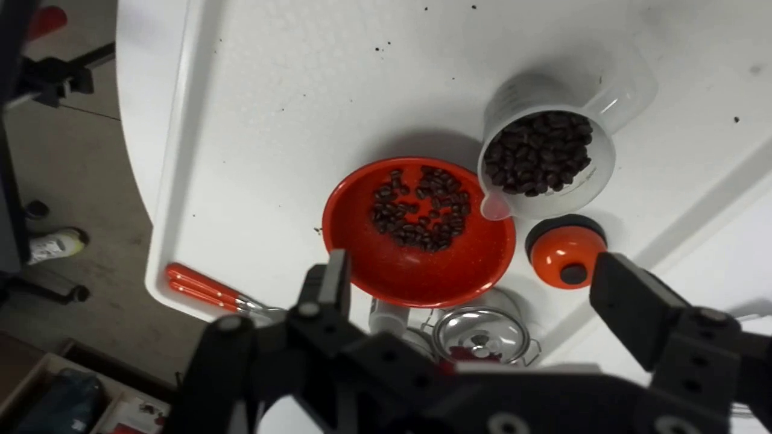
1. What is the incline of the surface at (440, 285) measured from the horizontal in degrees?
Around 78°.
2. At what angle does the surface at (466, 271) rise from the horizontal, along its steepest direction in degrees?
Around 71°.
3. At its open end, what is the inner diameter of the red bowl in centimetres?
Around 14.6 cm.
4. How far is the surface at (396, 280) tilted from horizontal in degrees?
Around 77°.
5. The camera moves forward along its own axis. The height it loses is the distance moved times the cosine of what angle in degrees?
Around 36°.
